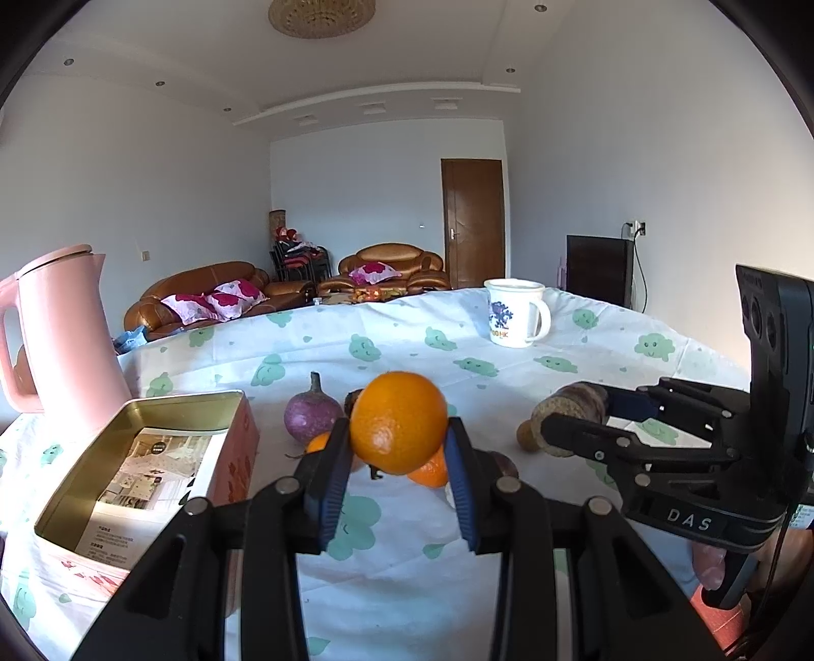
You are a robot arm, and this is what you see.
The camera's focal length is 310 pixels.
farthest of the cloth at (397, 588) and the orange at (400, 414) - The cloth.
width (the orange at (400, 414)) - 33 mm.
the cloth at (397, 588) distance from the orange at (400, 414) - 110 mm.
